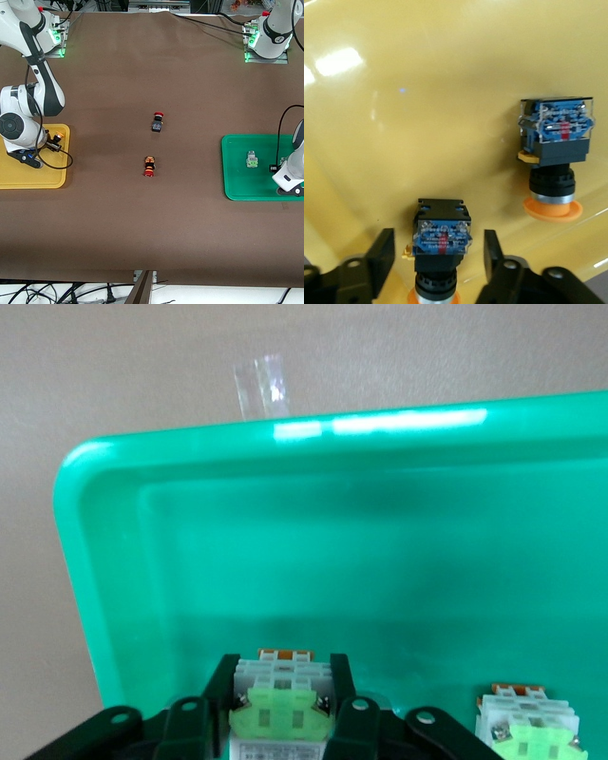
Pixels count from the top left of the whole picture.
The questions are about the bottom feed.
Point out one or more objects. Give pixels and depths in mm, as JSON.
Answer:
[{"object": "green button", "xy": [282, 707], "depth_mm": 129}]

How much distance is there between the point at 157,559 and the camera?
0.648ft

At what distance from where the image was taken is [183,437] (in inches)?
5.91

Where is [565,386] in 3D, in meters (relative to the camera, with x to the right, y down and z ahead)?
(0.102, -0.059, 0.144)

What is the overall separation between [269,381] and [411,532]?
0.305ft

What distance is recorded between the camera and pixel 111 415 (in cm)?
18.1

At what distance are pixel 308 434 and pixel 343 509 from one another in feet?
0.145

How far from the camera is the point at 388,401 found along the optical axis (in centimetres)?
15.8

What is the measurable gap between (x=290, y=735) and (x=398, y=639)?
0.079 meters

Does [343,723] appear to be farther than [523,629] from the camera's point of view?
No

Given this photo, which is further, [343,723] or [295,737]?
[295,737]

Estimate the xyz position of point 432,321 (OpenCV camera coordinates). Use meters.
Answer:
(0.050, -0.086, 0.146)

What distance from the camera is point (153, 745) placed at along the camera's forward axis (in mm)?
104

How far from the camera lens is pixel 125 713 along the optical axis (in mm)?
109

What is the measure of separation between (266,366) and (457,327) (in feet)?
0.262

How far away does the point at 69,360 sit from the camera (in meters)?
0.177

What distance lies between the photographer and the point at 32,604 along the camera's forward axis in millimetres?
225
